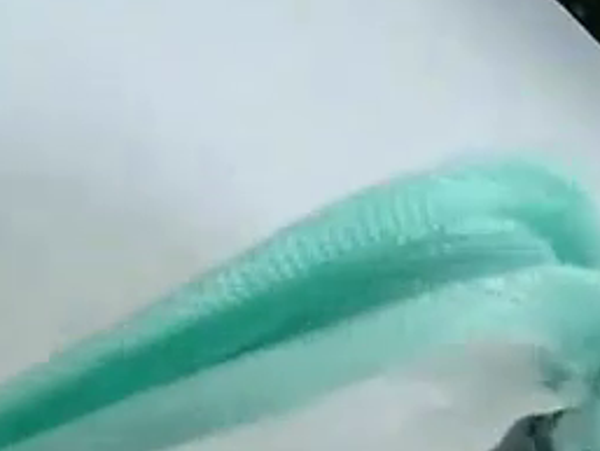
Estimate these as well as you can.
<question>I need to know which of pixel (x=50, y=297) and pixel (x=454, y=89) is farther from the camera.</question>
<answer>pixel (x=454, y=89)</answer>
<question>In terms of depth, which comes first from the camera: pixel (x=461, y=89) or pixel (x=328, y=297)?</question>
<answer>pixel (x=328, y=297)</answer>
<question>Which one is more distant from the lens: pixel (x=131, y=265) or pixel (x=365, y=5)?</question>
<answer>pixel (x=365, y=5)</answer>
